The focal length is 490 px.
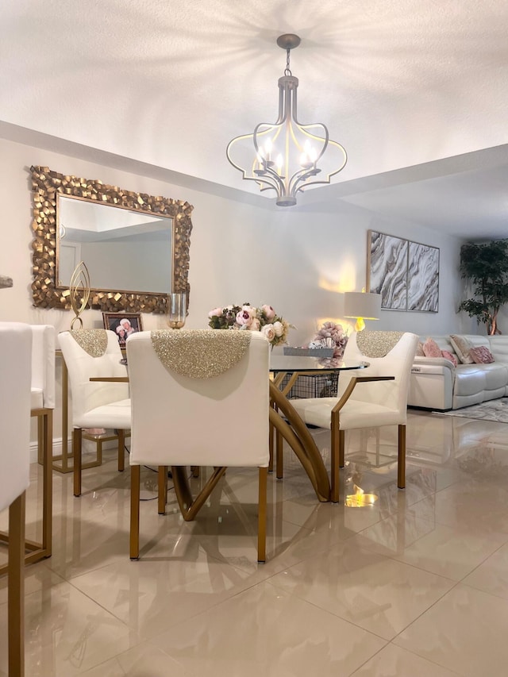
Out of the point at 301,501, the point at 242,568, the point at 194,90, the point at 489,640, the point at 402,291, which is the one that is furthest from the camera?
the point at 402,291

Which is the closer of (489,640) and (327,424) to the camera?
(489,640)

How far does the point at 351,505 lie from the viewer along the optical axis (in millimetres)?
2541

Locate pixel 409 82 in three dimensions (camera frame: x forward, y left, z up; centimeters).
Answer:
(309, -98, 162)

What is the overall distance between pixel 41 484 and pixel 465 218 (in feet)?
21.3

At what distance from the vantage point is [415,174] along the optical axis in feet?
13.4

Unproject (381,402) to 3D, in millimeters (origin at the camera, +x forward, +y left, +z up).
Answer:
(3033, -789, -398)

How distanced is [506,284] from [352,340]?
620 cm

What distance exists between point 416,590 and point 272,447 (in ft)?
4.74

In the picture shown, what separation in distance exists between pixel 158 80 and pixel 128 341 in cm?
209

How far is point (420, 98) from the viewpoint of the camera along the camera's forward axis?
10.9 feet

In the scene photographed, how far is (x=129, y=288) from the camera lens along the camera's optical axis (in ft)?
12.7

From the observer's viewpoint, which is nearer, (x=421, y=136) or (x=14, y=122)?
(x=14, y=122)

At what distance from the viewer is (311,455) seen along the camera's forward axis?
263 centimetres

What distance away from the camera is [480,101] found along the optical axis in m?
3.29

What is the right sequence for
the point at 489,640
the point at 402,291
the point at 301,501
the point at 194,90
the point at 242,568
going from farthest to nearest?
the point at 402,291
the point at 194,90
the point at 301,501
the point at 242,568
the point at 489,640

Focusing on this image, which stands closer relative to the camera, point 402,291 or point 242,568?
point 242,568

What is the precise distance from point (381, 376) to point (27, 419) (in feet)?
6.98

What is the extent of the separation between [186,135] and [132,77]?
0.85m

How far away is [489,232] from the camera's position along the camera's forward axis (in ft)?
26.1

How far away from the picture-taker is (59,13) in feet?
7.99

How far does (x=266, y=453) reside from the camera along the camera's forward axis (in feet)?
6.20

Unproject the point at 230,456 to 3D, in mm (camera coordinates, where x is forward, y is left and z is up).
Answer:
(1892, 90, -457)
